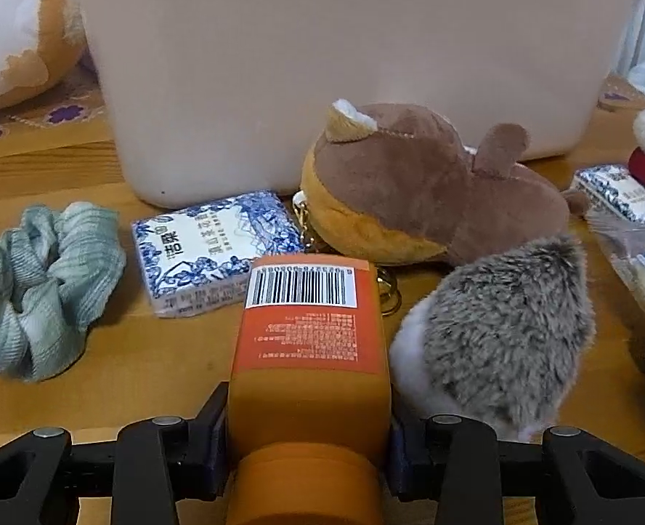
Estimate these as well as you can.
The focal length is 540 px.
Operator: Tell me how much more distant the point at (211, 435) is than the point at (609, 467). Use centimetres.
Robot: The point at (211, 435) is more remote from the camera than the point at (609, 467) by 2.7 cm.
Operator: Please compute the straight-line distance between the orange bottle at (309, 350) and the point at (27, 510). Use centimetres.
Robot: The 3D distance between the orange bottle at (309, 350) and the point at (27, 510) comes to 7.0 cm.
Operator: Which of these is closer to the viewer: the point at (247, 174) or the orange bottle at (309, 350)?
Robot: The nearer to the camera, of the point at (247, 174) and the orange bottle at (309, 350), is the orange bottle at (309, 350).
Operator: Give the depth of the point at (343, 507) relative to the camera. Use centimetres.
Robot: In this image, the depth of the point at (343, 507) is roughly 10.0 cm.
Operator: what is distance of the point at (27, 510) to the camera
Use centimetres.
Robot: From the lens, the point at (27, 510) is about 6.4 cm away.
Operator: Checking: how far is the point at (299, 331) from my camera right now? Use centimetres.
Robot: Relative to the camera, the point at (299, 331) sits at a depth of 12.5 cm.
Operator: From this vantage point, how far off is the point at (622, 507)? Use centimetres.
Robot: Along the camera's viewing axis, the point at (622, 507) is 6.5 cm out.
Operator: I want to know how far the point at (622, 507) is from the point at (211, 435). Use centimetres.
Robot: Measured point to point, the point at (622, 507) and the point at (211, 435) are 8.0 cm apart.
